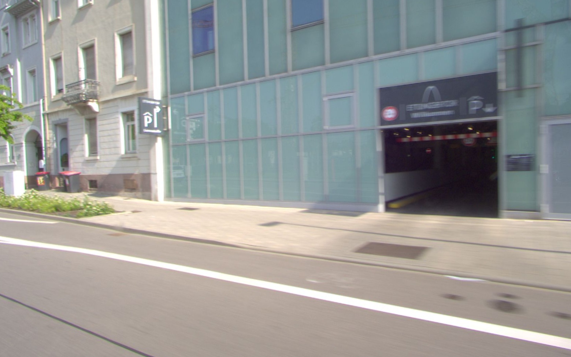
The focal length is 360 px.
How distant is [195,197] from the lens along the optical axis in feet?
51.4

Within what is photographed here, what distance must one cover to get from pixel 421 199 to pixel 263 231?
8.30 meters

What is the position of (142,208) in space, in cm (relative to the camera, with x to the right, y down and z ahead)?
(-575, 114, 1477)

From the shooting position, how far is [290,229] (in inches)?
361

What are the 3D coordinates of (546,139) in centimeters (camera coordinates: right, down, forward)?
(635, -91, 849)

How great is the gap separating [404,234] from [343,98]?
509 centimetres

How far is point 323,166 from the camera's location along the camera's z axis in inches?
473

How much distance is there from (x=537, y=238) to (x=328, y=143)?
643 centimetres

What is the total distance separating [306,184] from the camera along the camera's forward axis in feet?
40.8

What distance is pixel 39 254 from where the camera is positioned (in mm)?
7248

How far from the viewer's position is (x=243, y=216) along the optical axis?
37.9 ft

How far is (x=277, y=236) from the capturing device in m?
8.52

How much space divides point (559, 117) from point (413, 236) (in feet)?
15.0

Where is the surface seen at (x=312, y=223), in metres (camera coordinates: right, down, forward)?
(0.76, 1.18, 9.85)

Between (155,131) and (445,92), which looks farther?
(155,131)

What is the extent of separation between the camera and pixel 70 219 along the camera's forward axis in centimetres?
1184

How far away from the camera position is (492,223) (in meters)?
8.79

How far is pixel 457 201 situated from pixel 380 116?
215 inches

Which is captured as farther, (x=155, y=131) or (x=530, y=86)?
(x=155, y=131)

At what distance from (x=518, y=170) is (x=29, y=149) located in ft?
91.6

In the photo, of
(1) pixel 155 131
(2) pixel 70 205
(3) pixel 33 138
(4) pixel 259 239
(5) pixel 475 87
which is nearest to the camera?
(4) pixel 259 239

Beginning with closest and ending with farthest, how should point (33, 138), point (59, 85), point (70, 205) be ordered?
point (70, 205) < point (59, 85) < point (33, 138)

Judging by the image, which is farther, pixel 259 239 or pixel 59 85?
pixel 59 85
